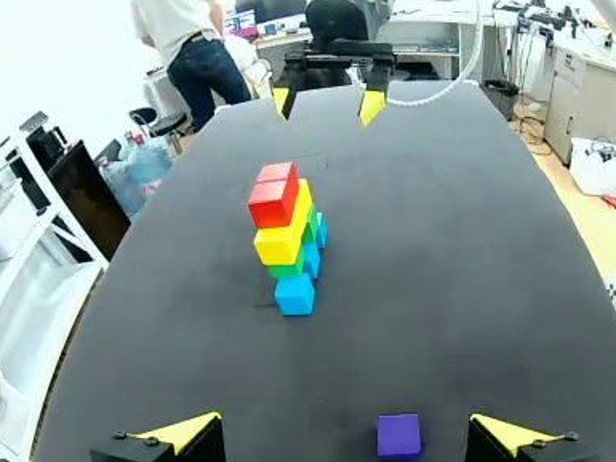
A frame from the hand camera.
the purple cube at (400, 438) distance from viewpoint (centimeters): 19.6
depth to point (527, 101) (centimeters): 230.5
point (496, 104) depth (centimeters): 212.1
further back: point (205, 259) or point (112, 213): point (112, 213)
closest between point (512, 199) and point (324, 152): point (512, 199)
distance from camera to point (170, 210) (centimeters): 54.8
